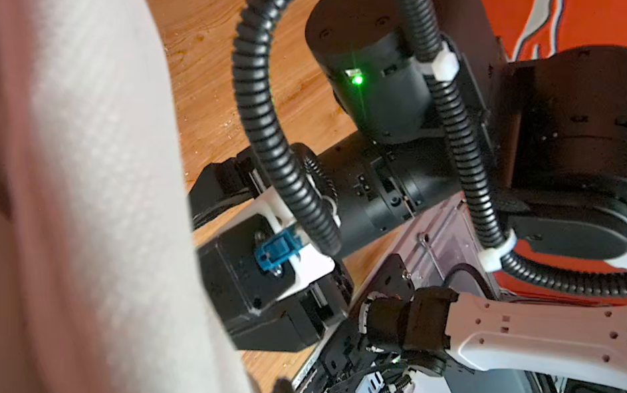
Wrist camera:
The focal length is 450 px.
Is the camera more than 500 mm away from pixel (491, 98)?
No
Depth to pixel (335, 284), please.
21.6 cm
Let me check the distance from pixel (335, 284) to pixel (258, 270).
3.9 cm
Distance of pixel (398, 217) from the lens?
24.6 cm
